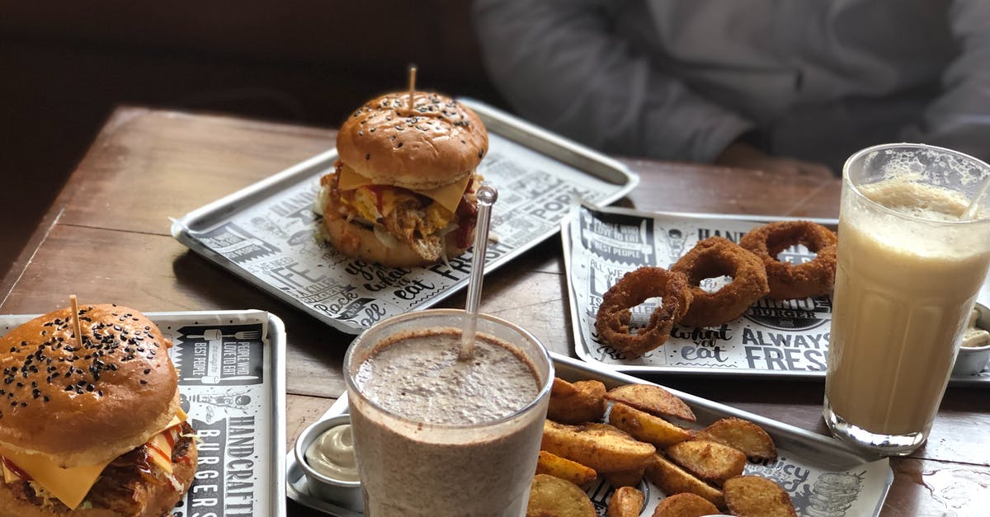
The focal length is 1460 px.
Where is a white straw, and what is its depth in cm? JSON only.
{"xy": [477, 270], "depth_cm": 72.0}
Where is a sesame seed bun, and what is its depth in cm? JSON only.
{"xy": [412, 139], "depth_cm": 99.2}
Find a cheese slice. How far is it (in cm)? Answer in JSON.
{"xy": [435, 195], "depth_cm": 100.4}
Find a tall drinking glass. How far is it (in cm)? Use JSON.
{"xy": [446, 416], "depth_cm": 68.7}
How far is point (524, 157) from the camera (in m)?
1.131
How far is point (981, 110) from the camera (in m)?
1.269
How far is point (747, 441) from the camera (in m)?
0.798
